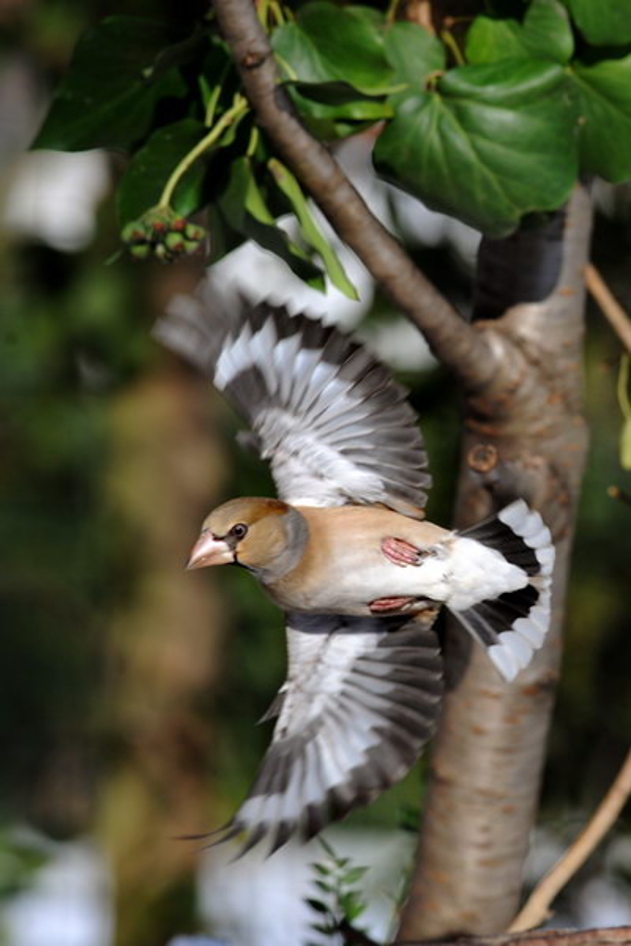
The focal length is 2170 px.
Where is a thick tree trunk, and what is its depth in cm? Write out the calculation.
Location: (475, 699)
Opposite edges: (456, 932), (576, 194)
Size in pixels = sqrt((576 - 456)^2 + (932 - 194)^2) = 748 px
Real size: about 37.6 cm
Depth = focal length * real size / size in pixels = 2170 * 37.6 / 748 = 109.1 cm
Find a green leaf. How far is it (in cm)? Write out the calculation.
Location: (486, 144)
Opposite edges: (374, 160), (573, 130)
Size in pixels = sqrt((573 - 374)^2 + (160 - 130)^2) = 201 px
Real size: about 9.0 cm
Depth = focal length * real size / size in pixels = 2170 * 9.0 / 201 = 97.2 cm
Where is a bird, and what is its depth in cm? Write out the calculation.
Location: (349, 562)
Opposite edges: (283, 306), (392, 784)
Size in pixels = sqrt((392 - 283)^2 + (784 - 306)^2) = 490 px
Real size: about 22.9 cm
Depth = focal length * real size / size in pixels = 2170 * 22.9 / 490 = 101.4 cm
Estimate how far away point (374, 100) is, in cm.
100.5
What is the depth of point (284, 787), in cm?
101.8
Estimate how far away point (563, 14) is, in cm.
98.7
